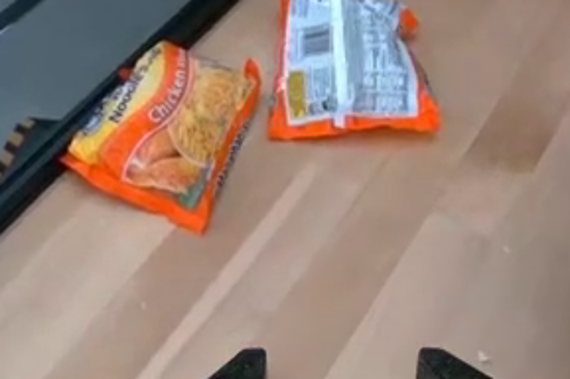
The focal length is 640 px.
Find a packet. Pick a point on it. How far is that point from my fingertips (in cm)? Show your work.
Where the fingertips would meet: at (339, 372), depth ≈ 11.0 cm
Packet: at (350, 87), depth ≈ 46.6 cm
Forward = object depth - fingertip depth = 46.6 - 11.0 = 35.6 cm
Right of the fingertips ≈ 4.1 cm
Down from the fingertips ≈ -14.5 cm
Total distance = sqrt(forward^2 + right^2 + down^2) = sqrt(35.6^2 + 4.1^2 + (-14.5)^2) = 38.7 cm
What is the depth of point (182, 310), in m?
0.399
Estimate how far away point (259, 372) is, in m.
0.096
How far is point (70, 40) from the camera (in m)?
1.806
